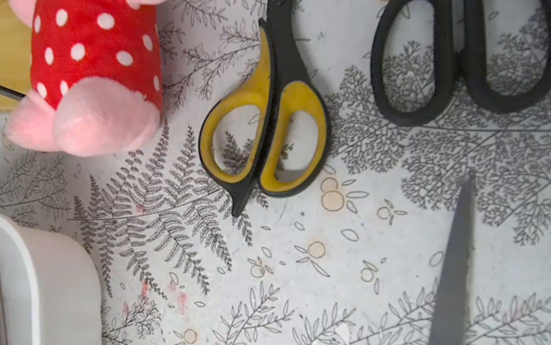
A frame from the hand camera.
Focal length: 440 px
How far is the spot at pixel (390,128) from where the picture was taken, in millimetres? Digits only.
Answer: 227
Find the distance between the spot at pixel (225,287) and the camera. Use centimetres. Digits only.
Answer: 24.2
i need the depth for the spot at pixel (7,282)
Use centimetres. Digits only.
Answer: 29.6
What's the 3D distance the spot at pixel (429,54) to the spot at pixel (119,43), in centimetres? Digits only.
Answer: 14.7
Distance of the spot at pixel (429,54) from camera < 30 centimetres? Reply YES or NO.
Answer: YES.
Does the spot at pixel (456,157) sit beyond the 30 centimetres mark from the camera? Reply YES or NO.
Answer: NO.
